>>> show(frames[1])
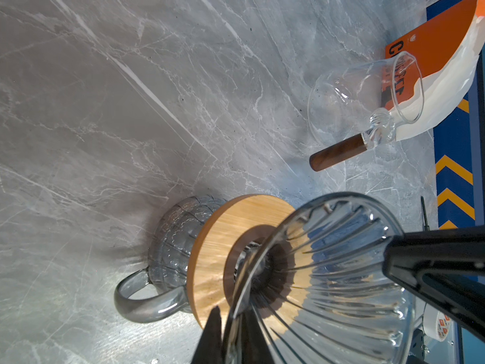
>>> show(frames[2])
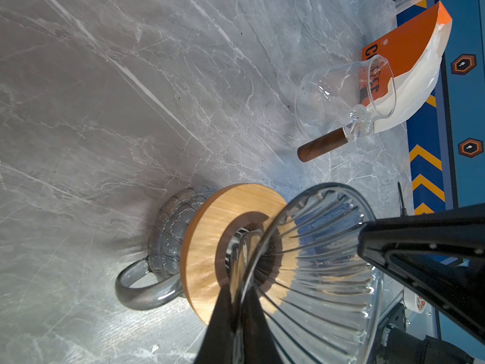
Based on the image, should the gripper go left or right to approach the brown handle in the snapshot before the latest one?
right
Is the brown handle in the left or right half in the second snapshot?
right
